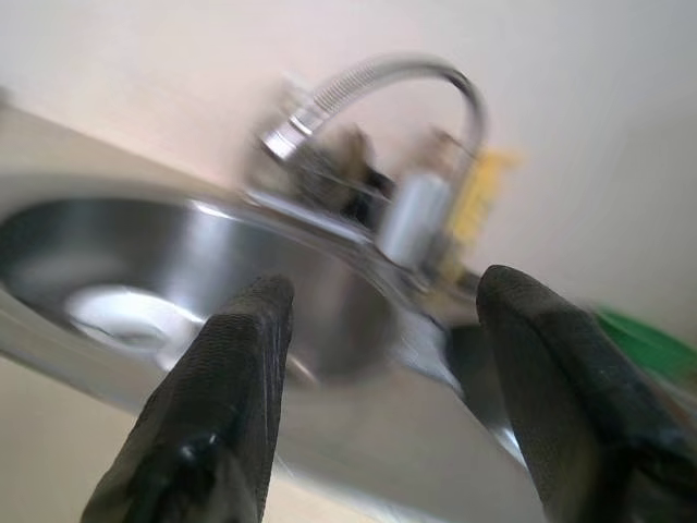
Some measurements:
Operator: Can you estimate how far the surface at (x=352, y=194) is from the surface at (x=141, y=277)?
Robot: Approx. 11.2 in.
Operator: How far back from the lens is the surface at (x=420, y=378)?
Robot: Approx. 13.1 in.
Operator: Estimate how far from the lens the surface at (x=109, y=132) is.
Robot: Approx. 26.4 in.
